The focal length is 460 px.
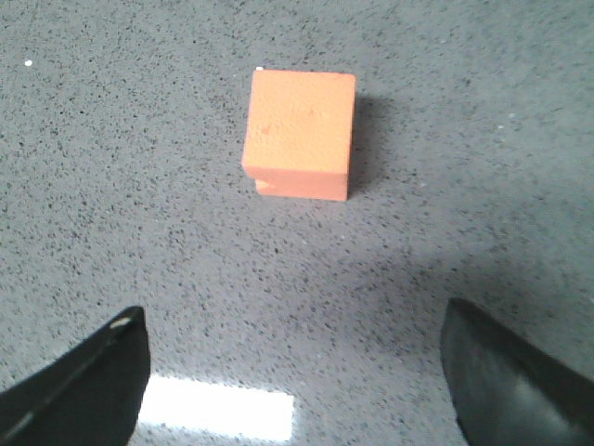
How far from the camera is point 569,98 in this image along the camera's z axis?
1.008ft

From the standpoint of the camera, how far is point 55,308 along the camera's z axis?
0.306m

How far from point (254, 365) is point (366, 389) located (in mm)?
69

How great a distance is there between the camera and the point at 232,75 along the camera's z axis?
1.100ft

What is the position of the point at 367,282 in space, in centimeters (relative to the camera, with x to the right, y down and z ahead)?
(4.7, 4.4, 29.2)

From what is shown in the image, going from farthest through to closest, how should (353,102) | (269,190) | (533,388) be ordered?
1. (269,190)
2. (353,102)
3. (533,388)

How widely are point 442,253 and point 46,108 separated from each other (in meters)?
0.301

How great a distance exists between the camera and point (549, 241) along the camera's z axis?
287 millimetres

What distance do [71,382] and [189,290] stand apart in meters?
0.225

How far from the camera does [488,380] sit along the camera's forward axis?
3.59 inches

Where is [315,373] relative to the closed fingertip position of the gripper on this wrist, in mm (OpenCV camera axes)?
(10, 67, 165)

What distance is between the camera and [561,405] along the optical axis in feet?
0.227

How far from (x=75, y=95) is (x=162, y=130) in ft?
0.246

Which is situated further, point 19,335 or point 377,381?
point 19,335

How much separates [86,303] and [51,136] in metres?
0.126

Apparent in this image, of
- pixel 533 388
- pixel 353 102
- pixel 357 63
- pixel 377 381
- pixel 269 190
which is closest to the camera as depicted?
pixel 533 388

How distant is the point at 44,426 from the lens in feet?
0.223

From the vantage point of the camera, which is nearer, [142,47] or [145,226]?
[145,226]

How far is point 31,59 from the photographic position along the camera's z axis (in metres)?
0.354

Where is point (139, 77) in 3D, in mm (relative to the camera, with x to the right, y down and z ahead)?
(-115, -100, 341)

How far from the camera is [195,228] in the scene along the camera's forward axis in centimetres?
31.1

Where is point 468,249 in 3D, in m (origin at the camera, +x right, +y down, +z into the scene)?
(0.110, 0.024, 0.290)

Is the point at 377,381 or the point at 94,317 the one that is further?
the point at 94,317

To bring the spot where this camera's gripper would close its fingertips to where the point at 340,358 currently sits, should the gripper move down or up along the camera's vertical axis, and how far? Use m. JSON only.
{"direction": "down", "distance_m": 0.058}

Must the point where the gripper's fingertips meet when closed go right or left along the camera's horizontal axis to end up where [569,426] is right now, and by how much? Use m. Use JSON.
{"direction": "right", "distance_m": 0.036}

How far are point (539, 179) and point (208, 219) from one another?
0.218m

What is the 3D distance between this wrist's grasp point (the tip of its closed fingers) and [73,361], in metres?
0.054
